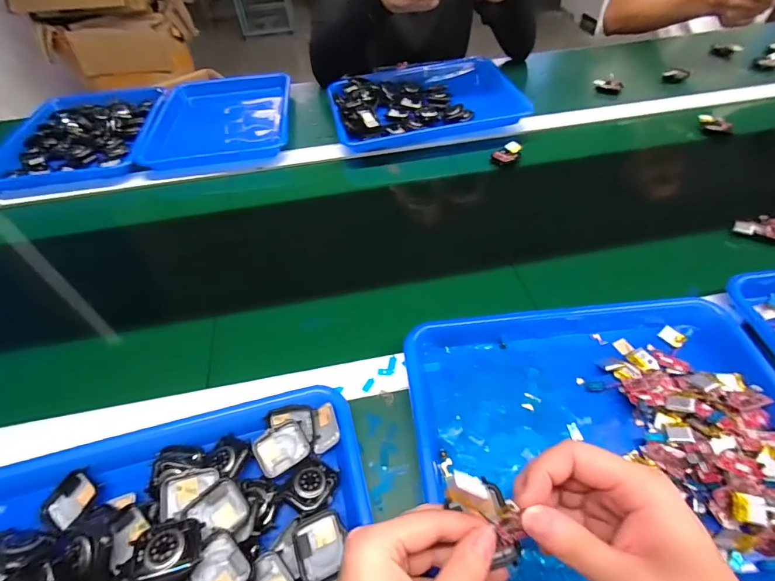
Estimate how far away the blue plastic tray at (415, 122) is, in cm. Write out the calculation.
Opposite edges: (335, 127), (522, 91)
Real size ≈ 36.2 cm
Size in pixels = √((522 - 335)² + (127 - 91)²) = 190 px
Focal length ≈ 400 px
Depth = focal length × real size / size in pixels = 400 × 36.2 / 190 = 76.2 cm
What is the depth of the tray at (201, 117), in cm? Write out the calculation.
Opposite edges: (136, 142), (288, 123)
Real size ≈ 29.7 cm
Size in pixels = √((288 - 136)² + (142 - 123)²) = 153 px
Depth = focal length × real size / size in pixels = 400 × 29.7 / 153 = 77.6 cm
